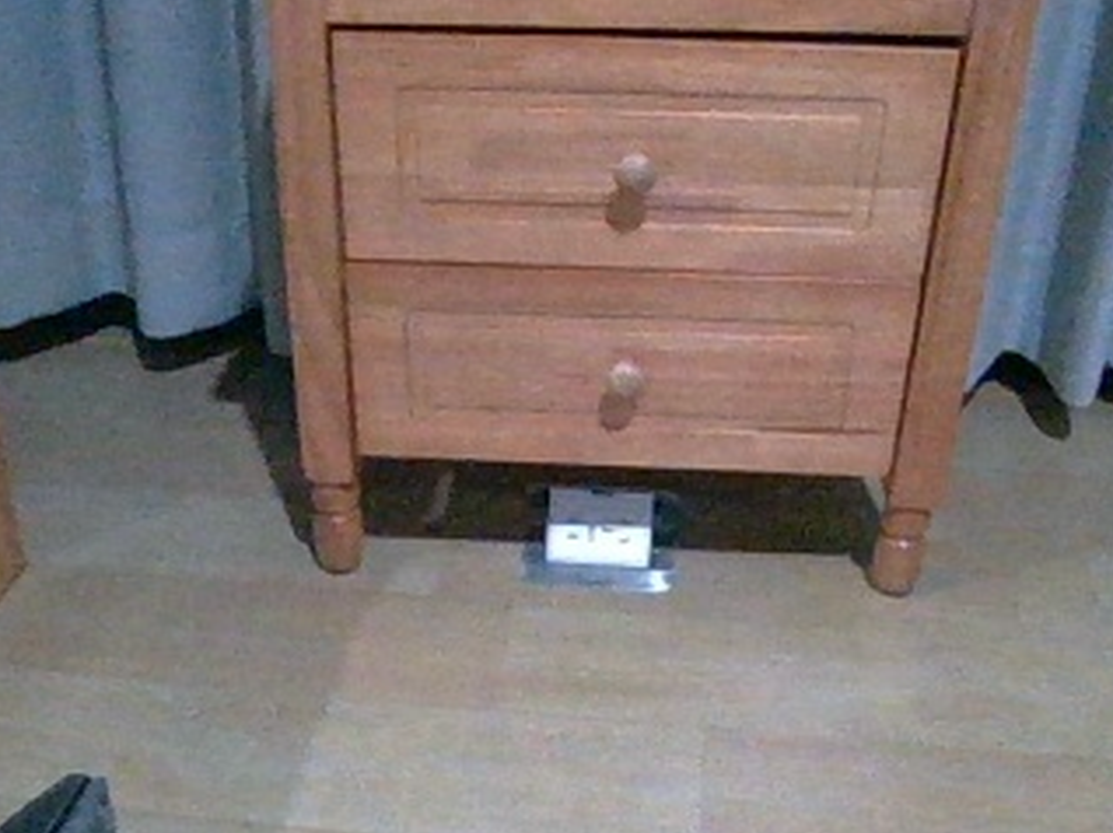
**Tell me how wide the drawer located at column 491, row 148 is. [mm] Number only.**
137

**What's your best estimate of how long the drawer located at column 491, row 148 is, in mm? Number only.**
366

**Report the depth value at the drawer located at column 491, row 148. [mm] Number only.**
860

